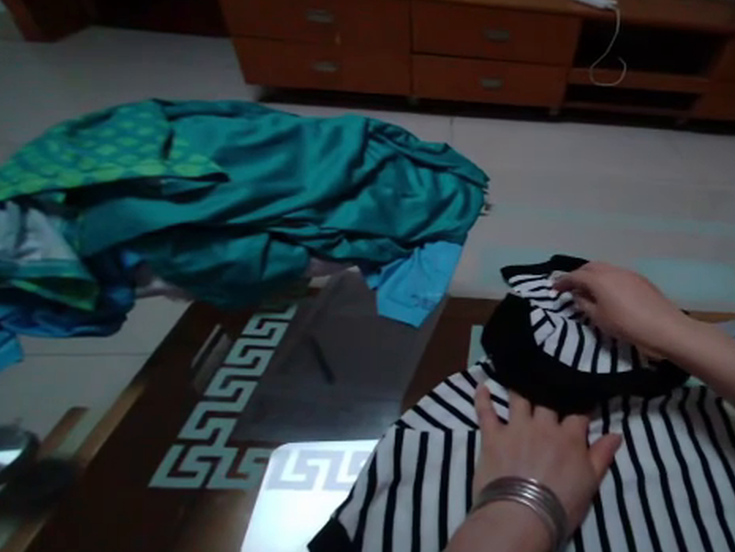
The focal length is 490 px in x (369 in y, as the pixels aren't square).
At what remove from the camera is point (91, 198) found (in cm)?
44.5

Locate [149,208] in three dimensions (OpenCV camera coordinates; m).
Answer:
(-0.153, -0.069, 0.438)

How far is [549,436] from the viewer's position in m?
0.338

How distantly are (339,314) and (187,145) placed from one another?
496 mm

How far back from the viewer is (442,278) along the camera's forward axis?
20.29 inches

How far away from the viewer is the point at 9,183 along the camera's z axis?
45.4cm

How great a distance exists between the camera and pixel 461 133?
1.578m

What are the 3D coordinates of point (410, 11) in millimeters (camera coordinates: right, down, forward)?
(119, -1008, 1388)

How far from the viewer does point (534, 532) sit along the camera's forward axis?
286mm

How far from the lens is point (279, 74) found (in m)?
1.734

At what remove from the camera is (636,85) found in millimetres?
1444

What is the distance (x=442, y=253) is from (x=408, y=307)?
99 millimetres

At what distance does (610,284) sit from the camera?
345mm

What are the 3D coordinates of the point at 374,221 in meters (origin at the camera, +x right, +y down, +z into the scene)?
(0.010, -0.071, 0.507)
